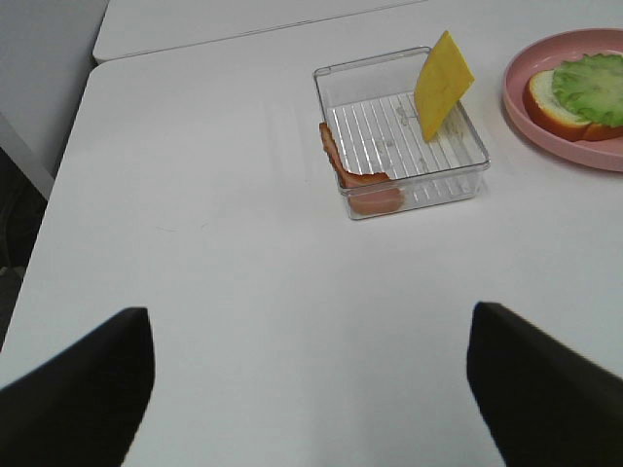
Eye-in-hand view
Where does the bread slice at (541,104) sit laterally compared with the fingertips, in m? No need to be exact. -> 0.23 m to the right
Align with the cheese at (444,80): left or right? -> right
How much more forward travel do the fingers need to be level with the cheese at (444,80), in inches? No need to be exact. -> 16 in
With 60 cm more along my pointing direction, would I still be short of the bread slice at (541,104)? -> no
